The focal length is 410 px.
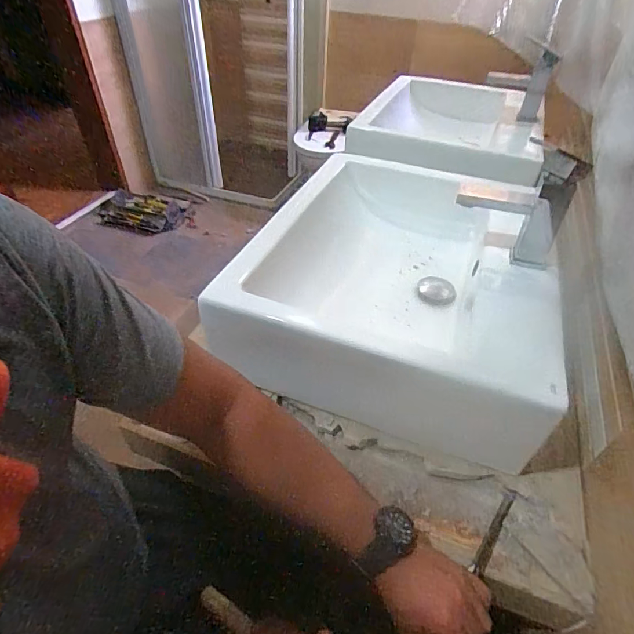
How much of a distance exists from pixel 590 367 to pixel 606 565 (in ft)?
0.746

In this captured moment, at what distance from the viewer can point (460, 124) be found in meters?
1.438

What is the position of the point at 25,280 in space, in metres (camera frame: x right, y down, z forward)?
(-0.175, -0.022, 0.248)

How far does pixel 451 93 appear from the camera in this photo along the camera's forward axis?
4.548 ft

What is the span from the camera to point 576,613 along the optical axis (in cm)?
45.3

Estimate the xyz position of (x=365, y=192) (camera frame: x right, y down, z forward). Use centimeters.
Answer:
(10.6, -27.2, 91.0)

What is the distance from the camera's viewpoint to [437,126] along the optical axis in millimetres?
1477

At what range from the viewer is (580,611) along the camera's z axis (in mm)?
440

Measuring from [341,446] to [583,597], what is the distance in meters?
0.312

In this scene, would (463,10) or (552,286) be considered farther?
(463,10)

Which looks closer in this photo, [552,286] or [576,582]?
[576,582]

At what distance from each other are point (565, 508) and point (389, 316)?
36.3cm

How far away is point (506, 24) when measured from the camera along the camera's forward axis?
1407 millimetres

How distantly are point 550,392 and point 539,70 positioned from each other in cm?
112.4

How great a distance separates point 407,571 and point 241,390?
0.244m

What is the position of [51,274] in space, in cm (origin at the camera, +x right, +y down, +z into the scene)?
(-17.2, -2.8, 26.8)

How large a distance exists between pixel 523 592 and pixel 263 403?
1.206 ft

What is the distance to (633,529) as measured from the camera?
0.444 meters

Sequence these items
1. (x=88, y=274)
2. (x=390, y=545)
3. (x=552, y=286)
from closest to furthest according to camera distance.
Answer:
1. (x=88, y=274)
2. (x=390, y=545)
3. (x=552, y=286)

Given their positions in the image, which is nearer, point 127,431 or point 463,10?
point 127,431

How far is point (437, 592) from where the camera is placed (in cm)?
38.8

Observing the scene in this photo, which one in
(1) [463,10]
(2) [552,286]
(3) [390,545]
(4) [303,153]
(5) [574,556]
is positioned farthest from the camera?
(4) [303,153]

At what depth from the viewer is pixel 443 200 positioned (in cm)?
90.3
